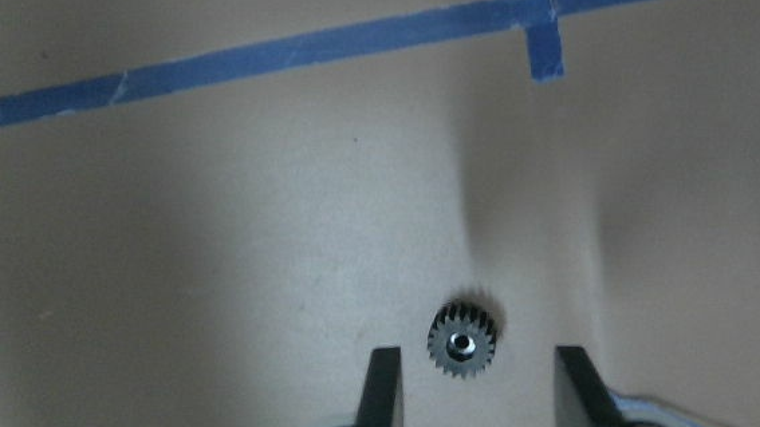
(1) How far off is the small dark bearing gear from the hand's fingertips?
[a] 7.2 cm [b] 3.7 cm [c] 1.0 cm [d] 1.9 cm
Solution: [b]
